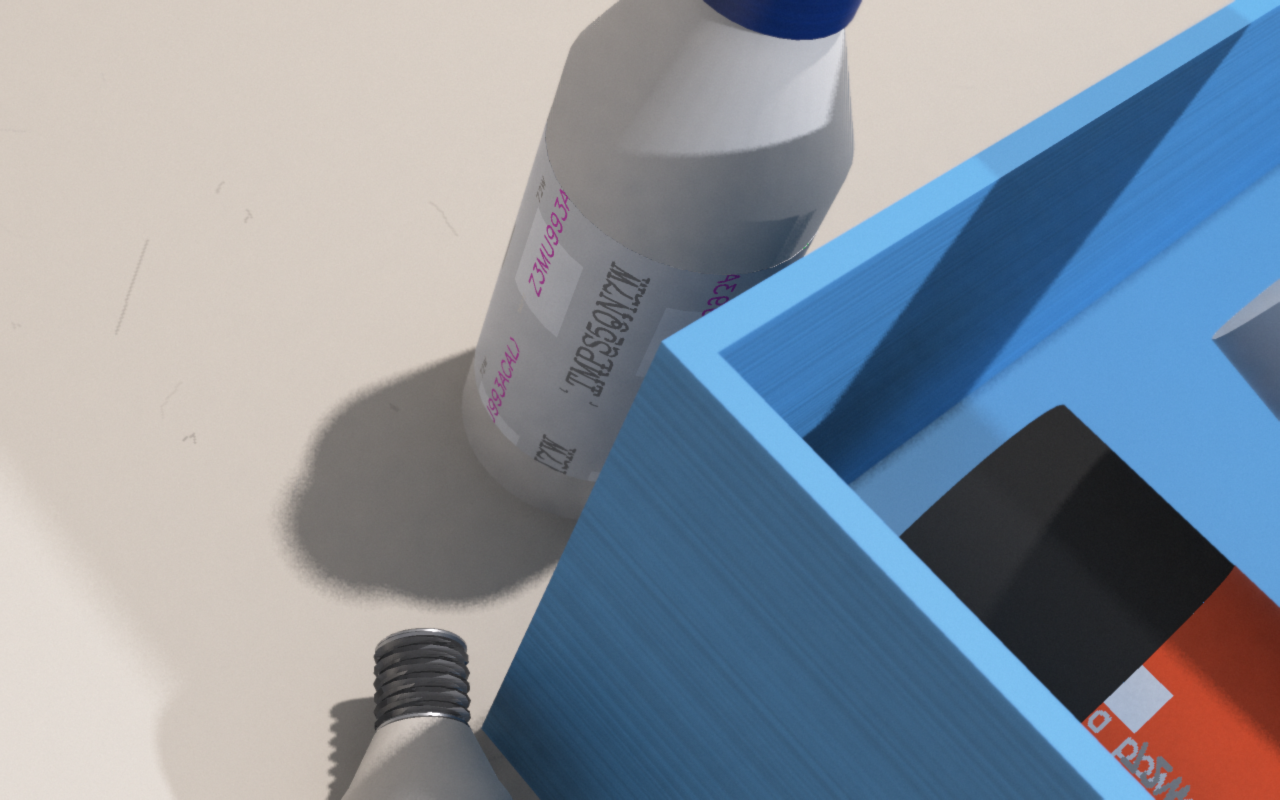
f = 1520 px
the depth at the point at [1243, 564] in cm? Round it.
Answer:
36 centimeters.
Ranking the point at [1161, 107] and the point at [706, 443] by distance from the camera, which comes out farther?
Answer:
The point at [1161, 107].
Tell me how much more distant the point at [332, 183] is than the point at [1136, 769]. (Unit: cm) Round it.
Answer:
12 centimeters.
